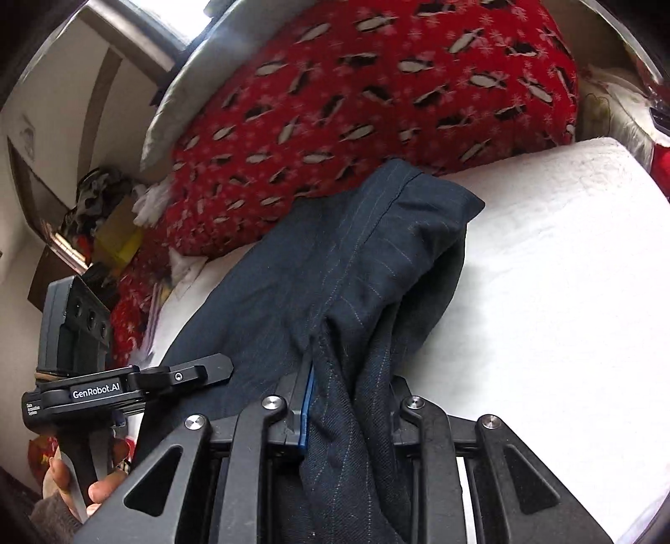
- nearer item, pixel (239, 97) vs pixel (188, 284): pixel (239, 97)
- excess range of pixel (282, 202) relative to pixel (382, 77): 218 mm
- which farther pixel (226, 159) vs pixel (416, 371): pixel (226, 159)
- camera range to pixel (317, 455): 68 mm
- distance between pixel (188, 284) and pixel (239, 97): 513 mm
